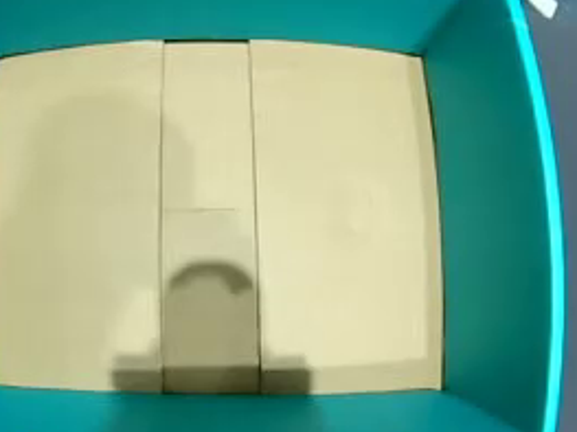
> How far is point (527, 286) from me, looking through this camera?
about 0.237 m
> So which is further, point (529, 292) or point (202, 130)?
point (202, 130)
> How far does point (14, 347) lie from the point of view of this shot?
about 0.293 m
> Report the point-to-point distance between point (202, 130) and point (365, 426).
about 0.230 m
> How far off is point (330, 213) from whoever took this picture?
about 0.339 m
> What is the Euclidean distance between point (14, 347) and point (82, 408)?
about 0.084 m
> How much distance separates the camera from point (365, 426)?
about 0.252 m
